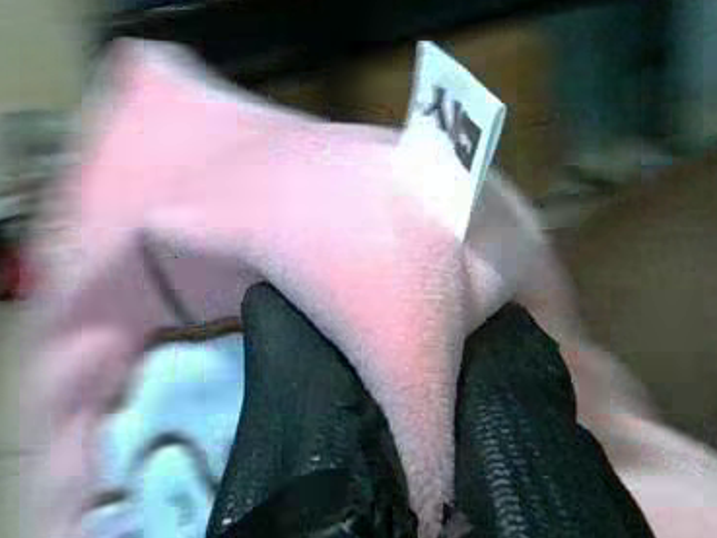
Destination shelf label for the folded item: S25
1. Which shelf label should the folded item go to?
The folded item should go to shelf S25.
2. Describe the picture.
Two black gripper fingers hold a soft pink fabric item with a white tag, against a blurry background.
3. What is the depth value of the point at (391, 189)?
around 8.7 cm
4. The small white tag at (449, 134) or the point at (123, 350): which one is nearer the camera?
the small white tag at (449, 134)
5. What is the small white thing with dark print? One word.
Tag
